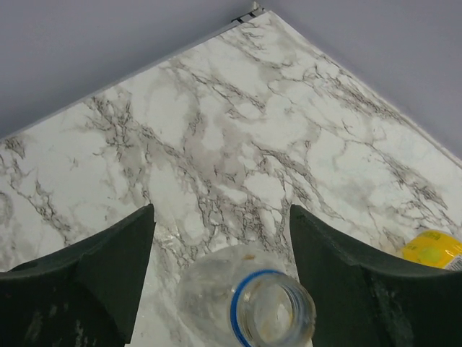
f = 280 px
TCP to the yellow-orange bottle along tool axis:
0.045 m.
